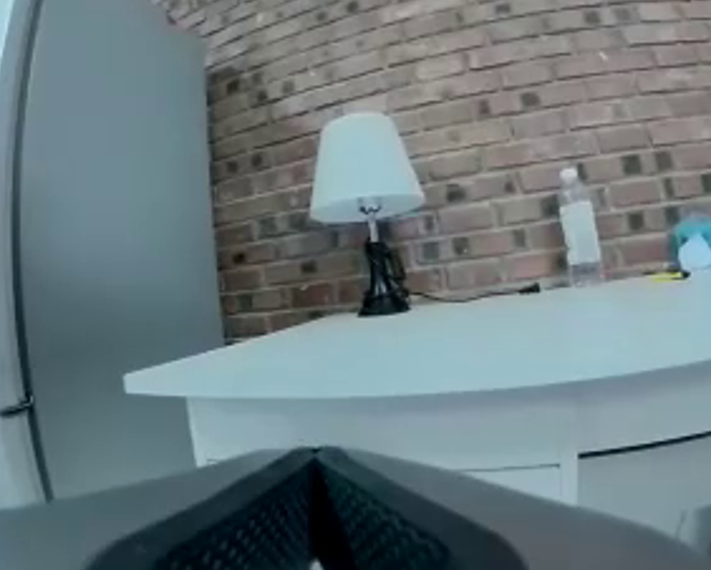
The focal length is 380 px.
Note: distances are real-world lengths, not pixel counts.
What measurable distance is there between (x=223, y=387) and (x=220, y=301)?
63.6 cm

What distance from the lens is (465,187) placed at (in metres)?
0.762

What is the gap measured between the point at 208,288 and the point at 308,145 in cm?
40.6

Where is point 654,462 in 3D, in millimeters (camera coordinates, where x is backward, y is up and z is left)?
(-235, -133, -223)

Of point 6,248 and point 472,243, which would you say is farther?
point 472,243

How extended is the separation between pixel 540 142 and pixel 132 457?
959 millimetres

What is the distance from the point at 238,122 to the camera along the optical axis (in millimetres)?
902

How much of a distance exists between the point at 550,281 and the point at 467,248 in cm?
17.8

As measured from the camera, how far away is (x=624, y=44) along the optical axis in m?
0.653

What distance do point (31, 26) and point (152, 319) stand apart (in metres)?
0.531

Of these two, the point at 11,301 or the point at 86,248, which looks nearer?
the point at 11,301

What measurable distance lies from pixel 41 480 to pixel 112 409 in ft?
0.516

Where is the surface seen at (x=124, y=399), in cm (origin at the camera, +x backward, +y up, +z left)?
(-55.3, -19.3, 37.6)

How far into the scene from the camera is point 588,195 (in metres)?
0.658

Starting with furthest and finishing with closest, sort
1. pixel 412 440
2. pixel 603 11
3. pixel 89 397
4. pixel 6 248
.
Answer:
1. pixel 603 11
2. pixel 89 397
3. pixel 6 248
4. pixel 412 440

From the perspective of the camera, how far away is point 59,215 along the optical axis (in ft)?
1.516

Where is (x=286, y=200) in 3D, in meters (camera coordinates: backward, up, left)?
(-0.870, 0.198, 0.162)

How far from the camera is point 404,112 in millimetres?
789

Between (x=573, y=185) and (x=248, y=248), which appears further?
(x=248, y=248)

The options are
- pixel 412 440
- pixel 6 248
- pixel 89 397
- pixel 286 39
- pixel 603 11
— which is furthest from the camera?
pixel 286 39

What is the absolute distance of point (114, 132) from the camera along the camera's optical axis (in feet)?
1.873

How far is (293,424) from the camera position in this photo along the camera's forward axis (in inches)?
11.21

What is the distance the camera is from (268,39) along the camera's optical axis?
87.3 centimetres
